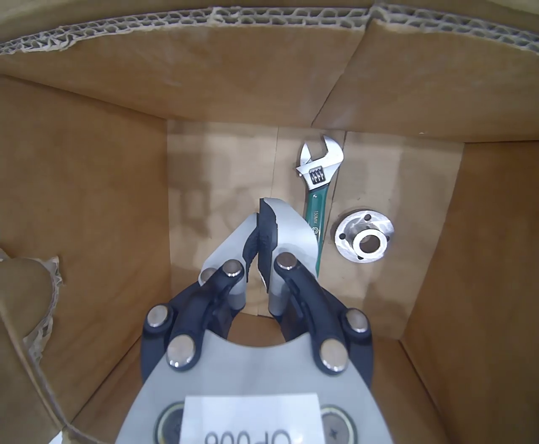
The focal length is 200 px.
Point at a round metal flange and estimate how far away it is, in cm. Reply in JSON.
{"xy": [364, 235], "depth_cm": 18.4}
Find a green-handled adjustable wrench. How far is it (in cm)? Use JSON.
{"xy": [317, 173], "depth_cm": 18.8}
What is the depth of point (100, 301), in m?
0.16
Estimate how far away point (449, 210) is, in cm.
18.6
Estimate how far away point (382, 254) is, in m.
0.19
